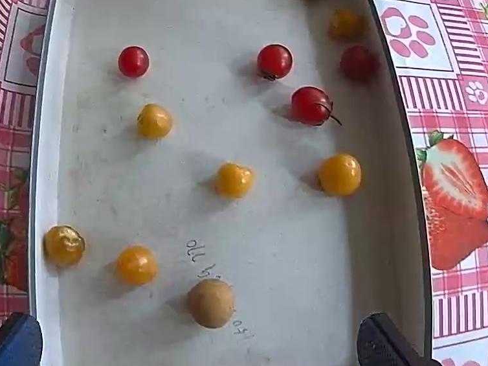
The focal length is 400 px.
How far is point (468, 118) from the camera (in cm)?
22.9
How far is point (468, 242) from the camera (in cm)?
21.4
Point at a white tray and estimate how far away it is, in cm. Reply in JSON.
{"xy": [308, 262], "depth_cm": 21.9}
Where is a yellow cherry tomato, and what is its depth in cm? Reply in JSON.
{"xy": [135, 264], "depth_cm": 21.0}
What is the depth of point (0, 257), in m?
0.222
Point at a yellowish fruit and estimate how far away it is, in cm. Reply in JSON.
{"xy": [340, 177], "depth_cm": 20.8}
